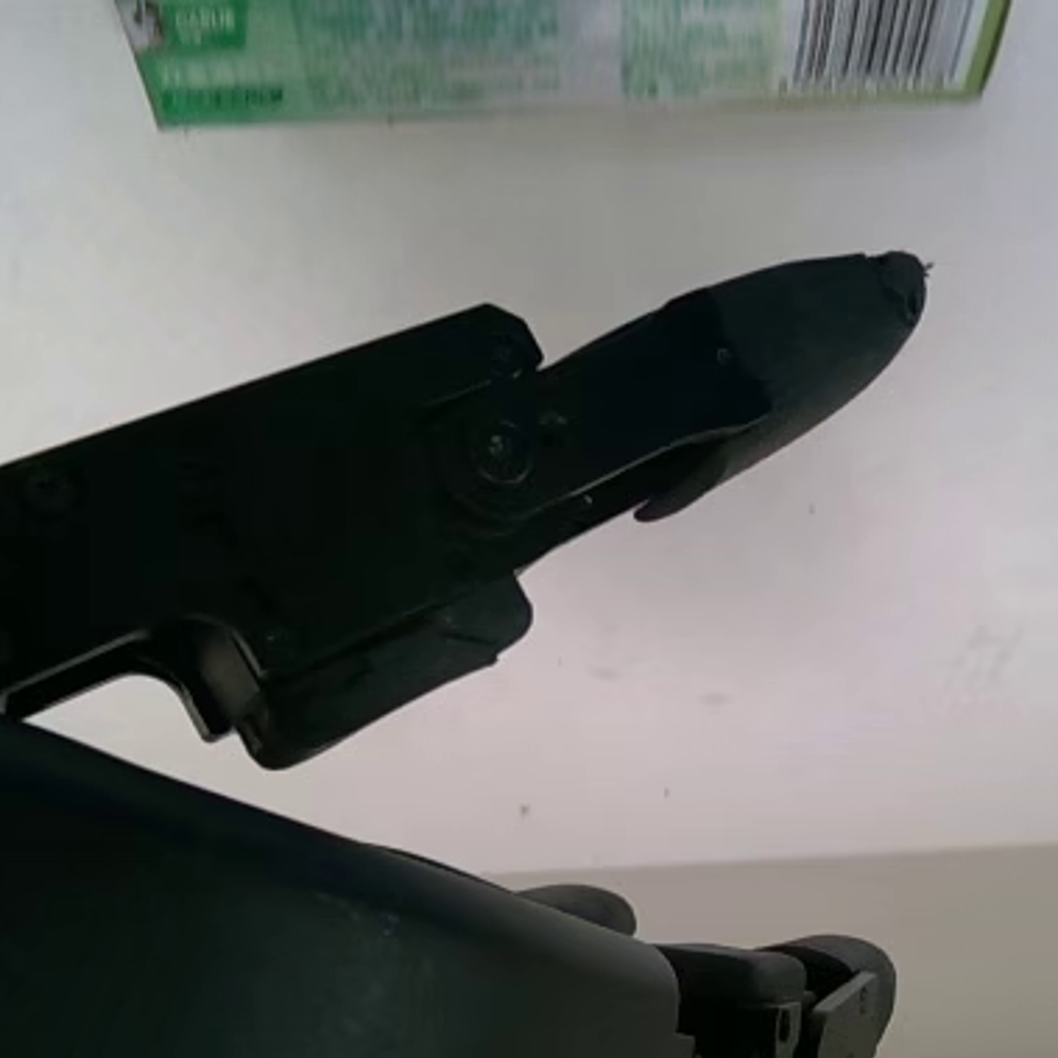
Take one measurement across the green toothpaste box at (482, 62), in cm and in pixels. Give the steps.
Real size ≈ 17.0 cm
Edges: (138, 62), (992, 62)
Size in pixels = 992 − 138 = 854 px
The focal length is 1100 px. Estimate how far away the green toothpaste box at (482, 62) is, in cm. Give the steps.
Depth = focal length × real size / size in pixels = 1100 × 17.0 / 854 = 21.9 cm
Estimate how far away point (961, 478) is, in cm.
33.7
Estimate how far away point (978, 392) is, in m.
0.303
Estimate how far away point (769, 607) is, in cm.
40.2
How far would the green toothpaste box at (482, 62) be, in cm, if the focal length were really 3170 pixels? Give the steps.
Depth = focal length × real size / size in pixels = 3170 × 17.0 / 854 = 63.1 cm
